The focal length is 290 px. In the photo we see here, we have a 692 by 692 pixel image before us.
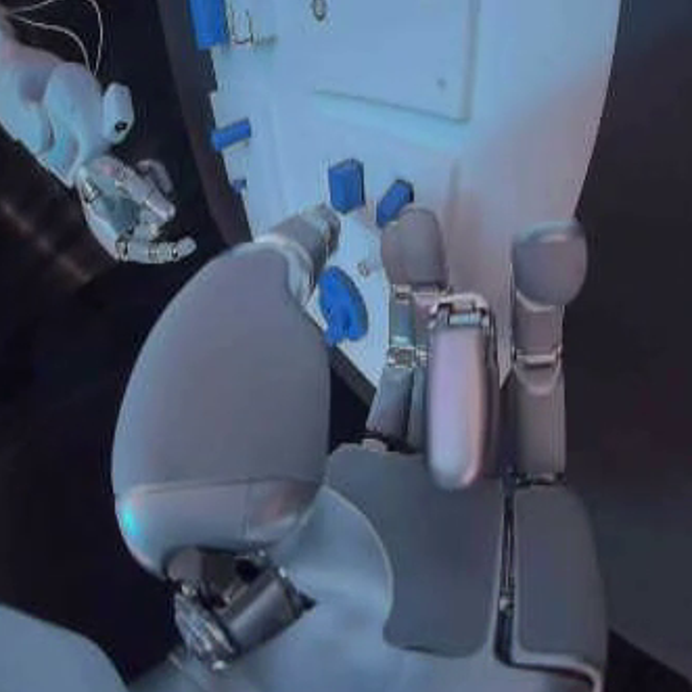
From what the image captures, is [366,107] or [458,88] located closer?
[458,88]

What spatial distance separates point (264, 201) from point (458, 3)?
0.878 ft

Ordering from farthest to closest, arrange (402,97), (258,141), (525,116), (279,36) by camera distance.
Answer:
(258,141), (279,36), (402,97), (525,116)

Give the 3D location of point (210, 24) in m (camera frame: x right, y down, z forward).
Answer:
(-0.134, -0.237, 0.177)

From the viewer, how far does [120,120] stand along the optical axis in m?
0.240

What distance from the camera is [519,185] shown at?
9.2 cm

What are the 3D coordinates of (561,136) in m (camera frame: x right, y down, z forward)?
(0.077, -0.056, 0.070)

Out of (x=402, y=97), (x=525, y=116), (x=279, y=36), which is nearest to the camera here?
(x=525, y=116)

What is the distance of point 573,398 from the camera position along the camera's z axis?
4.97 inches

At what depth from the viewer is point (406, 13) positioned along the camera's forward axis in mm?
81

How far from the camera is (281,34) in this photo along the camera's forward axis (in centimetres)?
14.5

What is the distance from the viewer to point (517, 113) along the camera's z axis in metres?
0.078

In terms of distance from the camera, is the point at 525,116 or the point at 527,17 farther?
the point at 525,116

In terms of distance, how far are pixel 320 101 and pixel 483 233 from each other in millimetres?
121

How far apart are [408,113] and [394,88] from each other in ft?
0.040

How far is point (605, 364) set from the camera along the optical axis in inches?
4.06

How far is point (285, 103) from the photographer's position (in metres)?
0.182

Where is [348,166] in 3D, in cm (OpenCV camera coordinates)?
(0.1, -8.0, 14.4)

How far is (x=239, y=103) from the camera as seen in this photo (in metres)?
0.236

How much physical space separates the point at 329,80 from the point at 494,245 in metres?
0.117

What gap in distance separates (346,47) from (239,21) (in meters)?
0.114

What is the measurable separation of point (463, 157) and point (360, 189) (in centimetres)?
6.5
